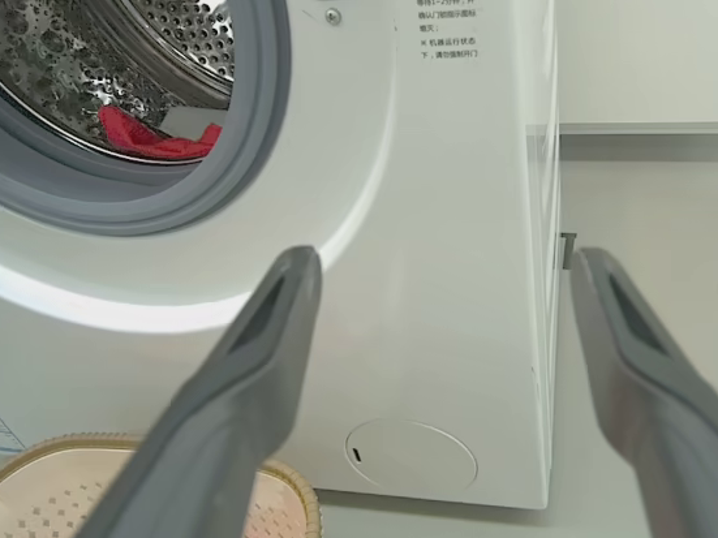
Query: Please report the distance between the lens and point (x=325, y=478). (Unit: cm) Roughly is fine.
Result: 55 cm.
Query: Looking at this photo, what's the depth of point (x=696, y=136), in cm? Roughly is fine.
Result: 98 cm.
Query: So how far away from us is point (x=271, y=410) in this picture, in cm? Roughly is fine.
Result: 8 cm.
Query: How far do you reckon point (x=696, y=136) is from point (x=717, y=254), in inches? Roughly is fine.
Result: 13 in.
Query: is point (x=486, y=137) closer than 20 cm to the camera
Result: Nope.
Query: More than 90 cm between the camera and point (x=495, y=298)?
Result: Nope.
